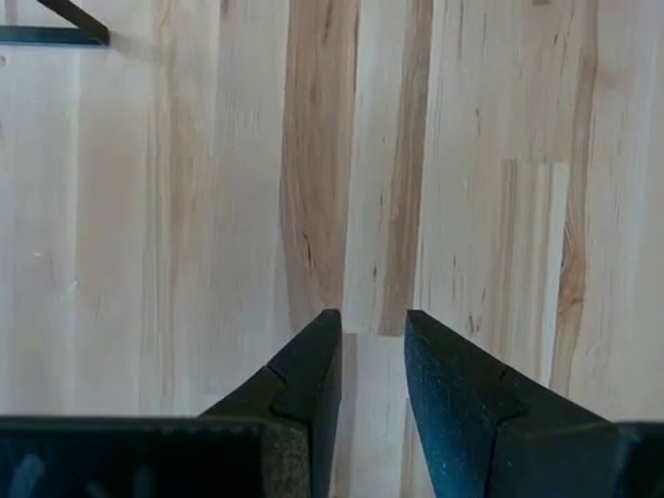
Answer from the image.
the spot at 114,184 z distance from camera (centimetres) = 29.3
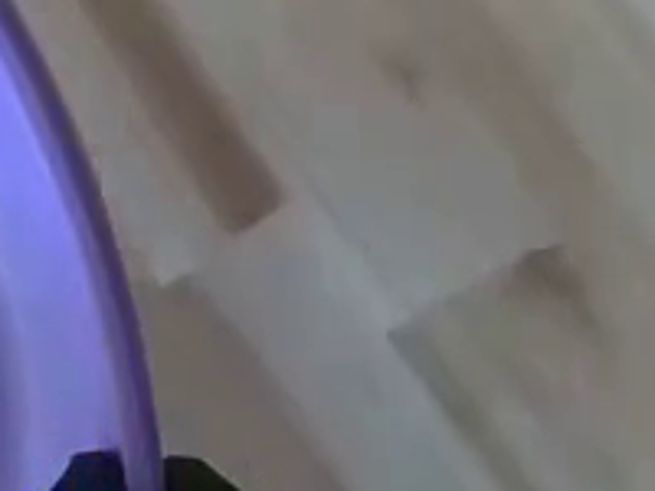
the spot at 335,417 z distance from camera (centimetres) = 28.0
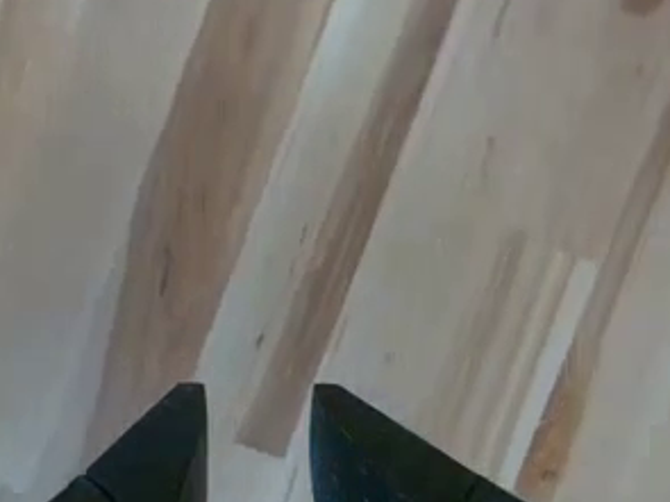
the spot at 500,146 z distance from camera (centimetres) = 29.9
